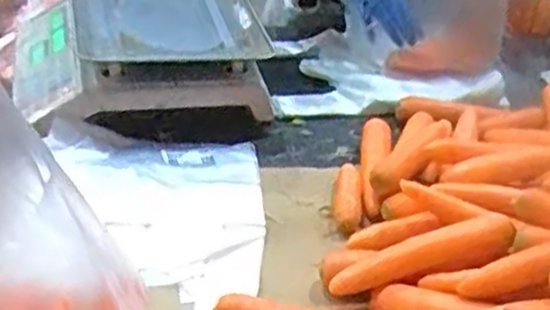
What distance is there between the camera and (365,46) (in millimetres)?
1124

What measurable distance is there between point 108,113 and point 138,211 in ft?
0.513

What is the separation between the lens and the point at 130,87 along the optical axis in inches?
36.37

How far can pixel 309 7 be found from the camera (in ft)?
4.294

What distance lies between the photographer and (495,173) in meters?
0.834

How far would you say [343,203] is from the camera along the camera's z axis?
2.674 feet

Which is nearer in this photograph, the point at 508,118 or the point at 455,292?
the point at 455,292

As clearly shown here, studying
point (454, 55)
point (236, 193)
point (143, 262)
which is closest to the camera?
point (143, 262)

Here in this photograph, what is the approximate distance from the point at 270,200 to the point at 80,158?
0.224 meters

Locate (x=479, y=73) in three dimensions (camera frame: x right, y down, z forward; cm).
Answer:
(31.2, -12.5, 114.1)

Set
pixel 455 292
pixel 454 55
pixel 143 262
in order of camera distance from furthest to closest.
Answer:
pixel 454 55
pixel 143 262
pixel 455 292

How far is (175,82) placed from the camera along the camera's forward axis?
3.071 feet

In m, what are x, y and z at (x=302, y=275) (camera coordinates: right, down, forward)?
(0.027, 0.118, 0.744)

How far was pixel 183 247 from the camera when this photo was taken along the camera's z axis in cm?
77.1

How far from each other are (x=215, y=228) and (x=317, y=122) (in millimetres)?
282

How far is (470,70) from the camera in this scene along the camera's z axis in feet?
3.762

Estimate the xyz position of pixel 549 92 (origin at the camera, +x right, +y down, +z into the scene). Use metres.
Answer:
(0.373, -0.087, 1.009)

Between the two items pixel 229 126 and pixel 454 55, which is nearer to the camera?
pixel 229 126

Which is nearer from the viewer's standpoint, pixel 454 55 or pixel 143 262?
pixel 143 262

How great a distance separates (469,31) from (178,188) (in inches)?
20.98

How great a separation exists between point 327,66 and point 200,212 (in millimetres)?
410

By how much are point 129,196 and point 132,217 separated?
50mm

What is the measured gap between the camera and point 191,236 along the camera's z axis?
782 mm
